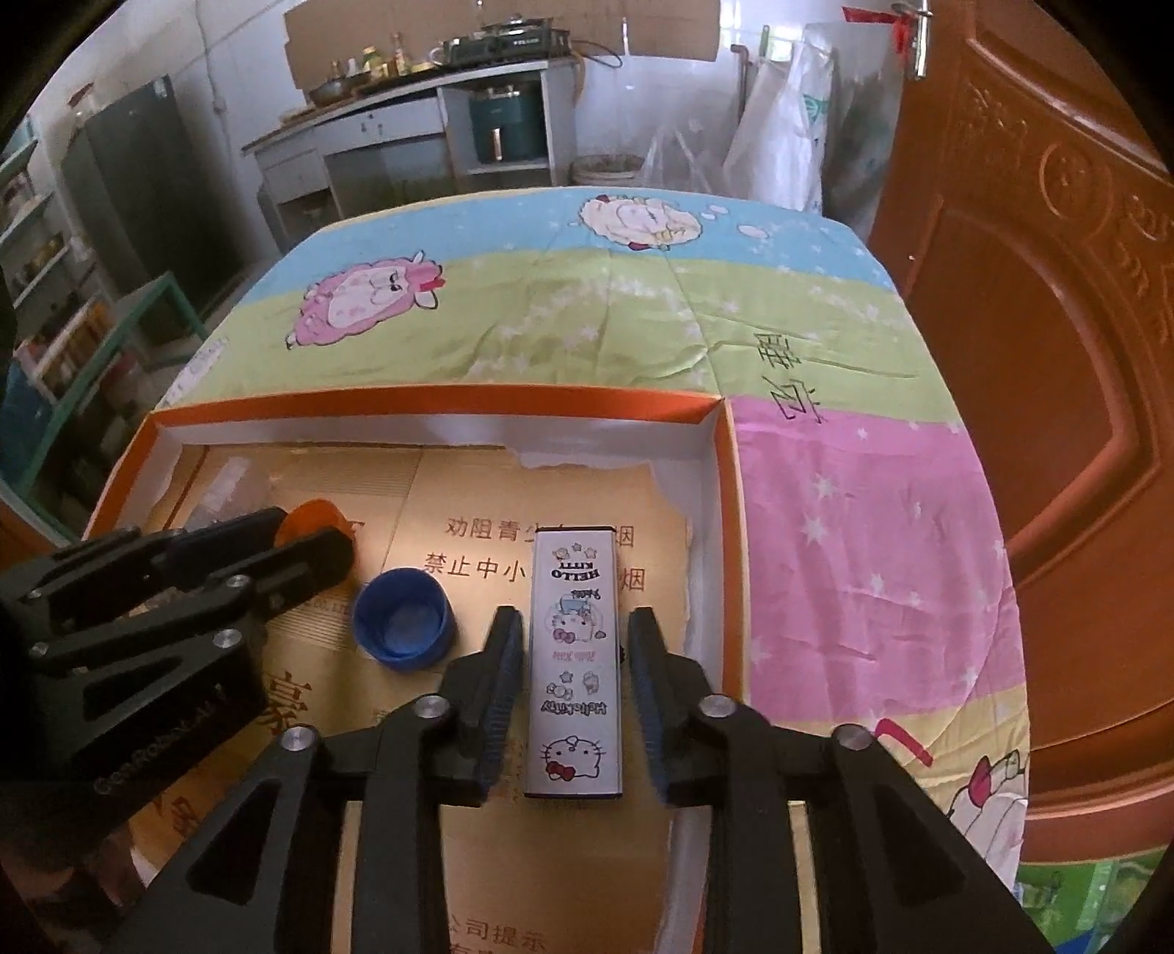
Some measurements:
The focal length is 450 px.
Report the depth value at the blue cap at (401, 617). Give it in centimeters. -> 12.9 cm from the camera.
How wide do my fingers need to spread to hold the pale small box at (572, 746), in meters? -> Maybe 0.024 m.
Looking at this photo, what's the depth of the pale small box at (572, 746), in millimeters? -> Roughly 102 mm from the viewpoint.
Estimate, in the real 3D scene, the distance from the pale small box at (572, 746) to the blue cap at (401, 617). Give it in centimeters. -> Roughly 6.5 cm in a straight line.
